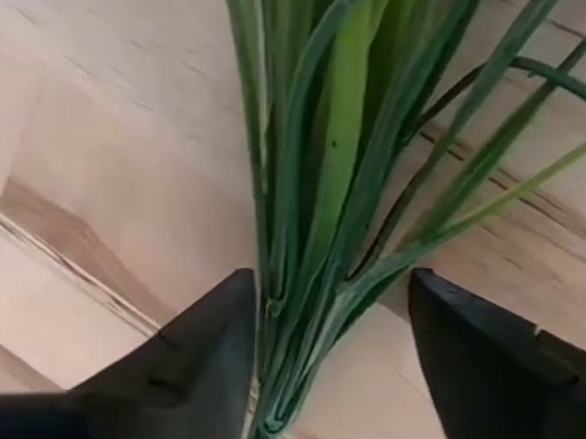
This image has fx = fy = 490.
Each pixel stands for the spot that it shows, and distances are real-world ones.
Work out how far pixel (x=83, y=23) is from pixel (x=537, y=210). It's about 3.9 in.
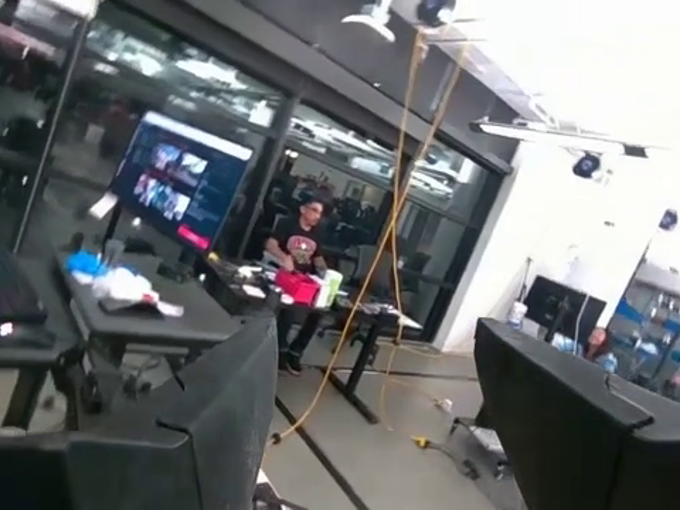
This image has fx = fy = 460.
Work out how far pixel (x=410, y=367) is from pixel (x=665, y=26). It's about 142.1 in.
